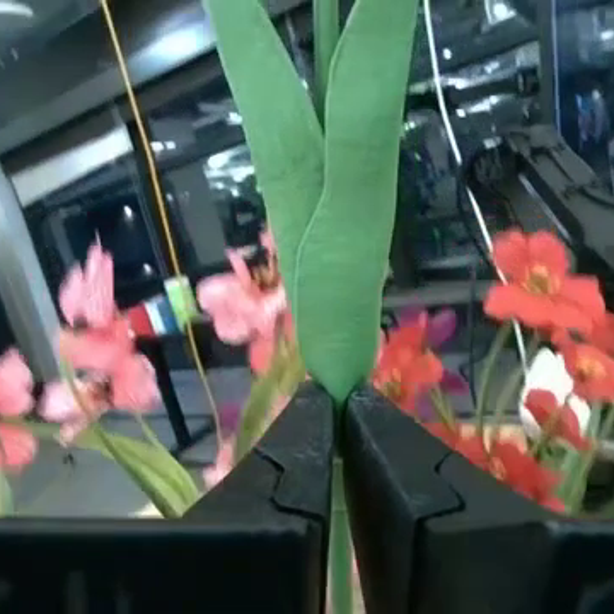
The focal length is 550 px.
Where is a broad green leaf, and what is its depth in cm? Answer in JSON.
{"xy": [283, 133], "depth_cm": 10.2}
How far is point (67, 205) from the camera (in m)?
4.050
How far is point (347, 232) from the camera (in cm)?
10.1
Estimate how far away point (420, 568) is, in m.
0.063
